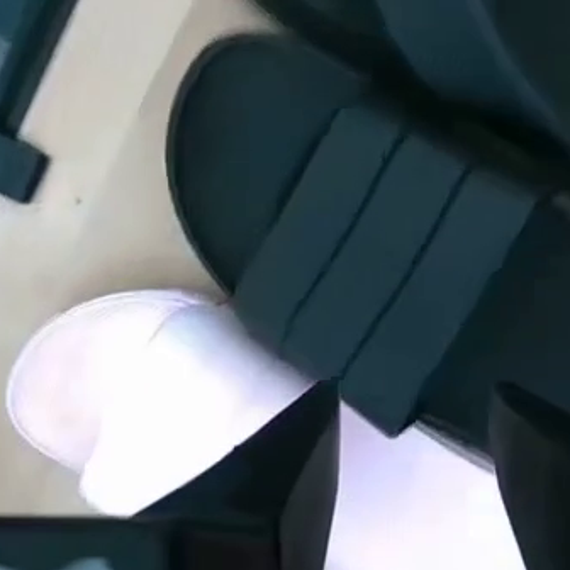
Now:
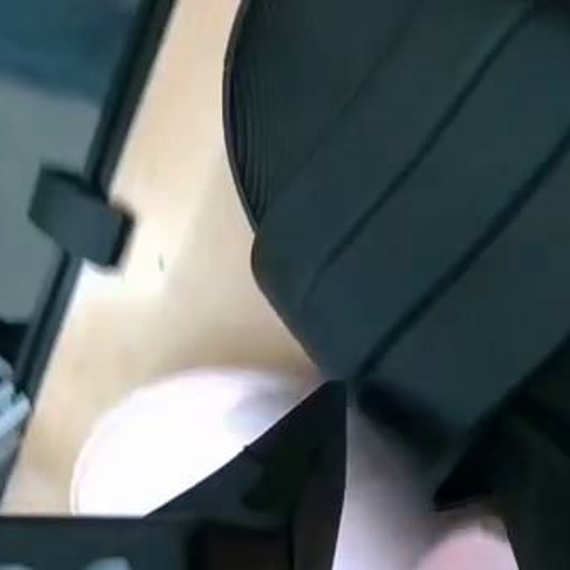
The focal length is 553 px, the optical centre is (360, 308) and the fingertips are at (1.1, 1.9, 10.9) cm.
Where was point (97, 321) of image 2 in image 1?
[8, 249]
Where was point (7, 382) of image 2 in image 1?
out of view
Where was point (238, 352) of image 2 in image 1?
[153, 277]
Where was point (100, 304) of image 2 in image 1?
[12, 234]
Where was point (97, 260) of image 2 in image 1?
[7, 193]
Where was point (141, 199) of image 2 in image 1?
[54, 142]
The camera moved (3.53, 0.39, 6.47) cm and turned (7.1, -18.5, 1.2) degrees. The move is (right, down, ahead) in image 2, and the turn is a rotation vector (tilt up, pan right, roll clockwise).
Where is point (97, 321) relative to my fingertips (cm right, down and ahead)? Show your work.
Same point in image 1: (8, 249)
Lens distortion: small
Corrected for the turn = (8, 249) rotated by (-7.1, 18.5, -1.2) degrees = (223, 326)
Disparity in x = 223 - 97 = 126 px
Pixels from centre = 223 - 360 = -137 px
Depth = (focal length * move right - pixels from centre * move ahead) / disparity = (553 * 3.53 - (-137) * 6.47) / 126 = (1952.09 - (-886.39)) / 126 = 2838.48 / 126 = 22.5 cm
Right of the camera = (x - centre x) * depth / focal length = (97 - 360) * 22.5 / 553 = -10.7 cm
Down from the camera = (y - centre y) * depth / focal length = (321 - 308) * 22.5 / 553 = 0.5 cm
Offset = (right, down, depth) - fingertips = (-10.7, 0.5, 22.5) - (1.1, 1.9, 10.9) = (-11.8, -1.4, 11.6) cm
Would closing now pinch that exact spot? no
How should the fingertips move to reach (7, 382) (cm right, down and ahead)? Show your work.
Same point in image 1: out of view, so can't triangulate
Estimated depth: about 25.6 cm
Right of the camera: about -16.5 cm
Down from the camera: about 3.5 cm
Offset = (right, down, depth) - fingertips = (-16.5, 3.5, 25.6) - (1.1, 1.9, 10.9) = (-17.6, 1.6, 14.7) cm
Would closing now pinch that exact spot? no
